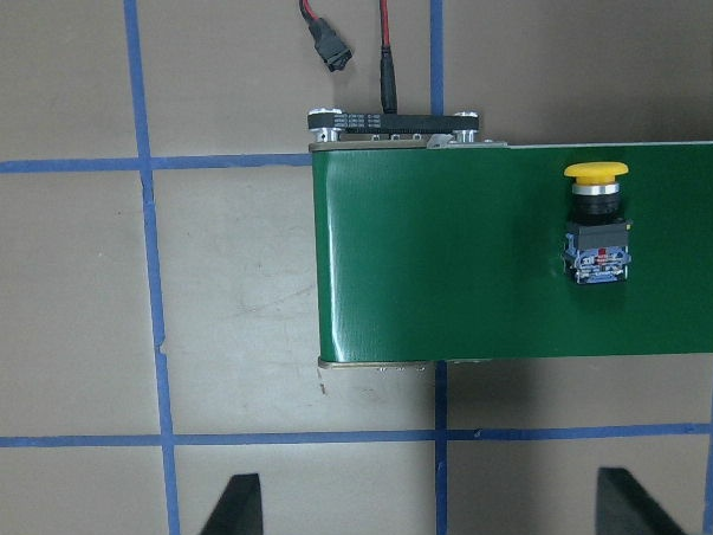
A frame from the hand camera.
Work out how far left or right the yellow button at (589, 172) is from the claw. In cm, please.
Right 12.3 cm
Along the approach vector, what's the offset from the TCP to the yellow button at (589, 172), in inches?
8.5 in
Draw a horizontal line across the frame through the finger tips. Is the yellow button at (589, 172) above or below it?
Above
